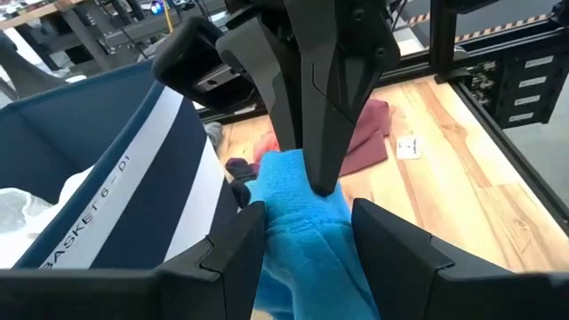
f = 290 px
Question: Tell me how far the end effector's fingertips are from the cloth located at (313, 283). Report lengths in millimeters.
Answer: 25 mm.

